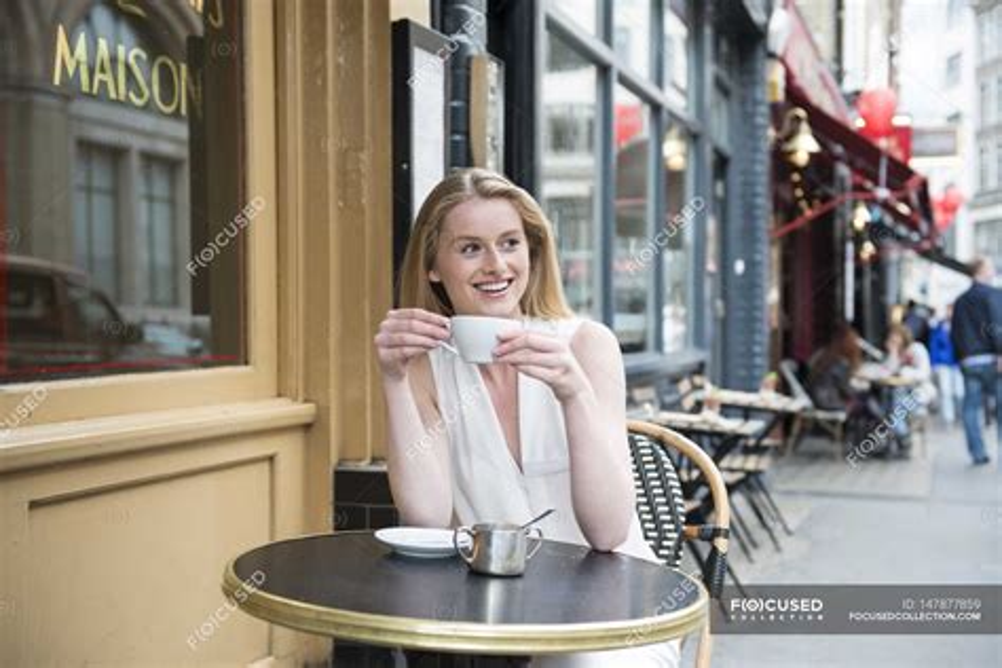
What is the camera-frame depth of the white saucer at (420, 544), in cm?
209.4
